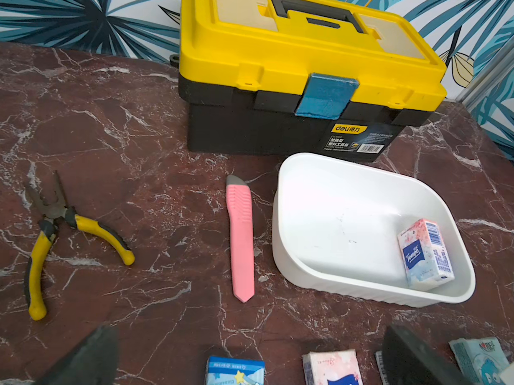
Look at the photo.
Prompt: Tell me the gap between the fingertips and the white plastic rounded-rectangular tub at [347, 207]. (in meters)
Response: 0.364 m

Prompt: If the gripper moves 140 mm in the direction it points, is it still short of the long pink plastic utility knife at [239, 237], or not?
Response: Yes

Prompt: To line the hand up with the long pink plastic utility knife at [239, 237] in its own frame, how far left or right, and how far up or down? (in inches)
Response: 0.4 in left, then 5.1 in down

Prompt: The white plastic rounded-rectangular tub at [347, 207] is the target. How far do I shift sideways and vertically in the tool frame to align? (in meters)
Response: 0.150 m right, then 0.141 m down

